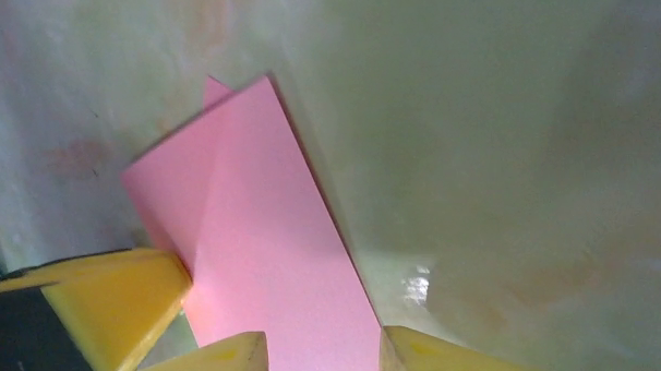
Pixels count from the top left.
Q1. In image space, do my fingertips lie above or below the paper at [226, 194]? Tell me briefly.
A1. In the picture, the fingertips are below the paper at [226, 194].

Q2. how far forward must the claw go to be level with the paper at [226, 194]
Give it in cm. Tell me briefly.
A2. To be level with the paper at [226, 194], the gripper must still advance 4.8 cm.

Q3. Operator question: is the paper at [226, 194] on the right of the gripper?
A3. No

